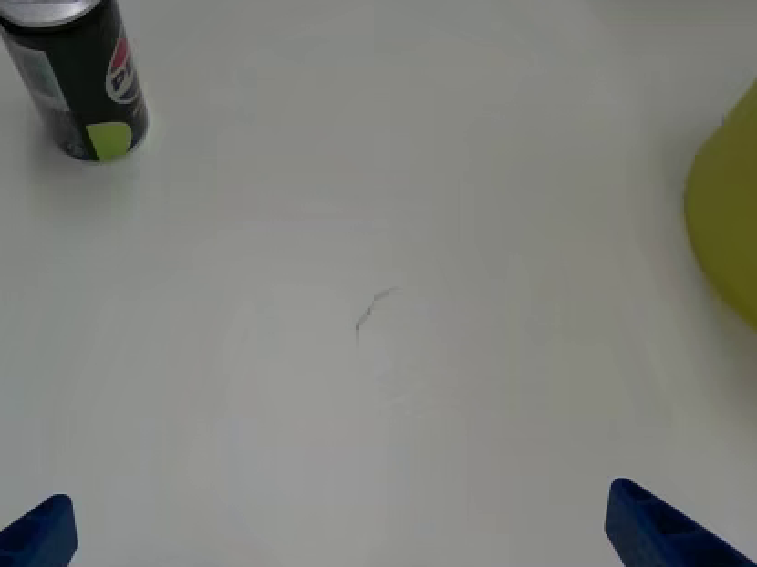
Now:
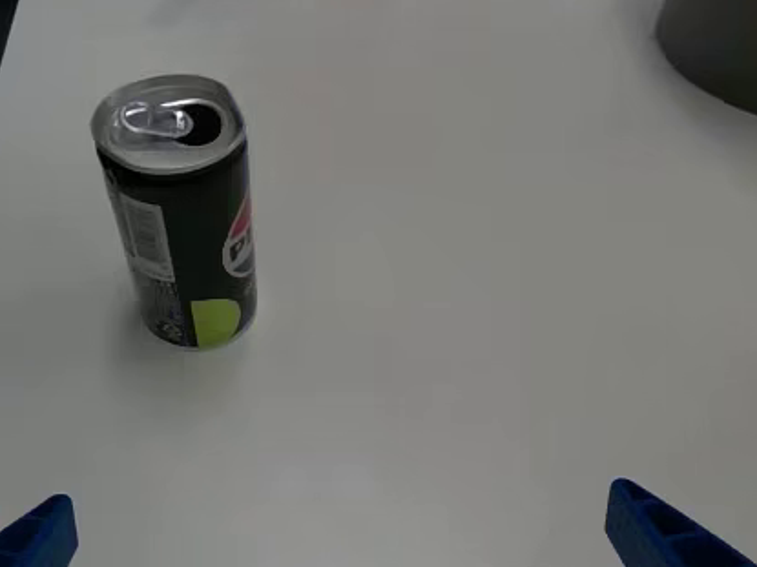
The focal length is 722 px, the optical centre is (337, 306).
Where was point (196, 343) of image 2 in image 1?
[97, 158]
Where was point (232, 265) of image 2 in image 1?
[117, 94]
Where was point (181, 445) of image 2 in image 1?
[91, 241]
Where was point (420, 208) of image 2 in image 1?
[292, 26]
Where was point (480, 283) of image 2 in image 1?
[340, 96]
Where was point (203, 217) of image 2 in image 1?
[82, 58]
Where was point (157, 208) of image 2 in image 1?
[43, 54]
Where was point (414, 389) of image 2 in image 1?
[279, 190]
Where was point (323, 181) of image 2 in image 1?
[205, 1]
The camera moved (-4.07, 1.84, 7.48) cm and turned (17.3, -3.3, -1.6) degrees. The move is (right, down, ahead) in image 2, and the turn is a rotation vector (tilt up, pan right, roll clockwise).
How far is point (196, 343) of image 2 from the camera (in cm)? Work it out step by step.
Same point in image 1: (97, 158)
Lens distortion: small
With the camera's turn undone = (97, 158) rotated by (-17.3, 3.3, 1.6) degrees = (147, 373)
Disparity in x = 147 - 196 = -49 px
Pixels from centre = 147 - 337 = -190 px
Depth = (focal length * move right - pixels from centre * move ahead) / disparity = (722 * (-4.07) - (-190) * 7.48) / (-49) = (-2938.54 - (-1421.2)) / (-49) = -1517.34 / (-49) = 31.0 cm
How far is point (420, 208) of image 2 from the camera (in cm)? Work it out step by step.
Same point in image 1: (292, 26)
Lens distortion: small
With the camera's turn undone = (292, 26) rotated by (-17.3, 3.3, 1.6) degrees = (340, 257)
Disparity in x = 340 - 420 = -80 px
Pixels from centre = 340 - 337 = 3 px
Depth = (focal length * move right - pixels from centre * move ahead) / disparity = (722 * (-4.07) - 3 * 7.48) / (-80) = (-2938.54 - 22.44) / (-80) = -2960.98 / (-80) = 37.0 cm
